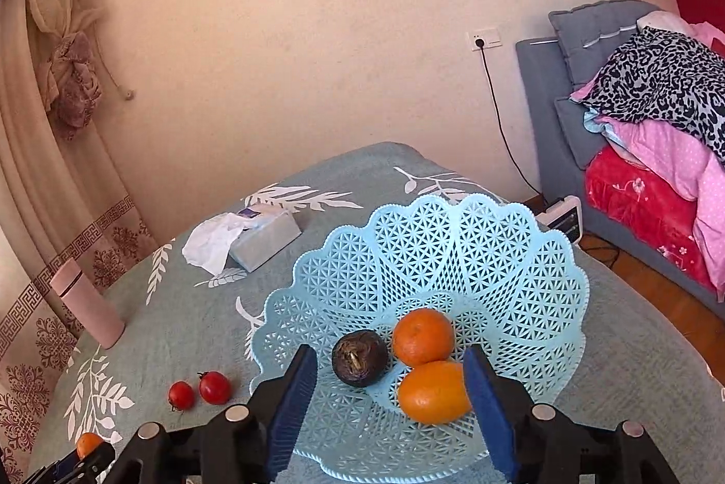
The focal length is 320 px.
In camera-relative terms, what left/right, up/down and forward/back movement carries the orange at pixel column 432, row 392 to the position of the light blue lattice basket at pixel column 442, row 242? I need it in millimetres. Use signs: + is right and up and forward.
+22, +89, +100
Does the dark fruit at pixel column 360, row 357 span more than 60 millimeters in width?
Nope.
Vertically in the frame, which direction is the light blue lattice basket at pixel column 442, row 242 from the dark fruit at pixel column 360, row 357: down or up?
up
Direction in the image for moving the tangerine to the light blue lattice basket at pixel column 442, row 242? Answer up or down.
up
